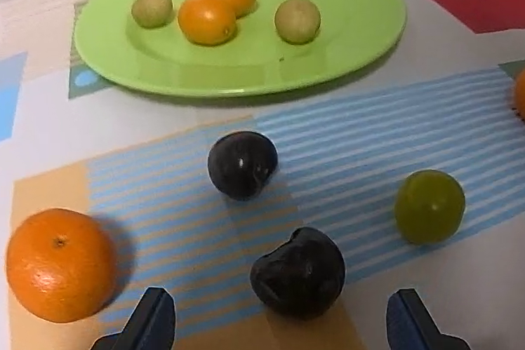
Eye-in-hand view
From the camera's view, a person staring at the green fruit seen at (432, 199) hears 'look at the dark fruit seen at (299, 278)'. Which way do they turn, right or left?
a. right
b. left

b

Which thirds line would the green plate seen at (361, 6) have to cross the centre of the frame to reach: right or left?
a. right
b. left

b

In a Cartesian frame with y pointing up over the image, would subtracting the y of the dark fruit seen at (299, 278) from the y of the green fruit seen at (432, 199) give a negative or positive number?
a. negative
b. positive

b

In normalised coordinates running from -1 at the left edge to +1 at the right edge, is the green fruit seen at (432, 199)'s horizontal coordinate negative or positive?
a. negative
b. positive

b

